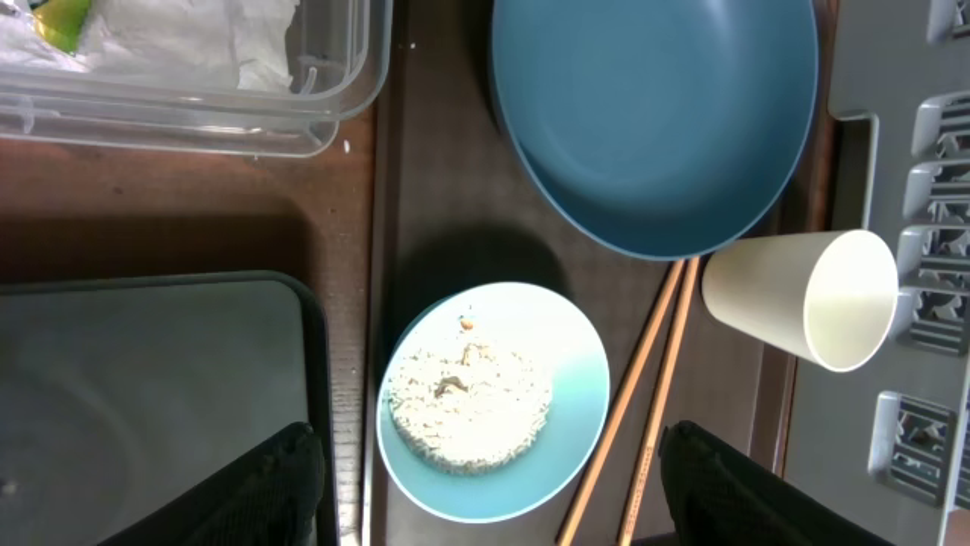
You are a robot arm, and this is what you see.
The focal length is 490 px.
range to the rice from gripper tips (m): 0.176
